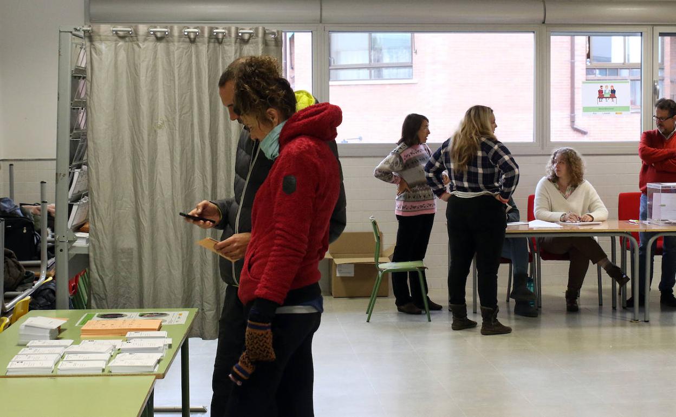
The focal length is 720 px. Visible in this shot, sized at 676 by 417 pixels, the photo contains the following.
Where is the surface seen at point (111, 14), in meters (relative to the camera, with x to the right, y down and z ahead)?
(-1.90, -1.63, 6.00)

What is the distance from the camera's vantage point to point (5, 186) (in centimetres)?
602

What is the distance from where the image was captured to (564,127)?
677 centimetres

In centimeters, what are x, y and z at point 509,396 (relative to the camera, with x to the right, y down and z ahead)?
(88, 96, 368)

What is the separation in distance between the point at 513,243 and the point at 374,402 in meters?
2.31

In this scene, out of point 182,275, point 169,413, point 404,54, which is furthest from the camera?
point 404,54

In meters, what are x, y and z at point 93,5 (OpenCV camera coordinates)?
(-2.05, -1.70, 6.00)

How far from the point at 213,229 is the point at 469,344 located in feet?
6.10

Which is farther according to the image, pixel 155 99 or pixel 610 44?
pixel 610 44

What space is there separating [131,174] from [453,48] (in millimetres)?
3722

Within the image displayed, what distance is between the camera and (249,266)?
201 cm

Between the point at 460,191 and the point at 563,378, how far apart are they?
1.41 m

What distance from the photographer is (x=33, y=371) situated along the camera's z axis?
2104 millimetres

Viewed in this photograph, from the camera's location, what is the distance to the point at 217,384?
2.47 metres

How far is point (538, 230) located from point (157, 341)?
11.2 ft

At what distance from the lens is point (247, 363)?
190 cm

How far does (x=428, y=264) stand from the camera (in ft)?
21.6

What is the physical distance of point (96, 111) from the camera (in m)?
3.82

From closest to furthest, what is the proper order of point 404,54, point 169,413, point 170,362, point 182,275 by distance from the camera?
point 170,362 < point 169,413 < point 182,275 < point 404,54

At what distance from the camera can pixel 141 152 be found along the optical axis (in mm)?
3906

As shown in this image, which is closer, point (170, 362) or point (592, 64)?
point (170, 362)

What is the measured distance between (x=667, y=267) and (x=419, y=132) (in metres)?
2.31

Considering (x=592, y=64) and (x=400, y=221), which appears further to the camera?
(x=592, y=64)
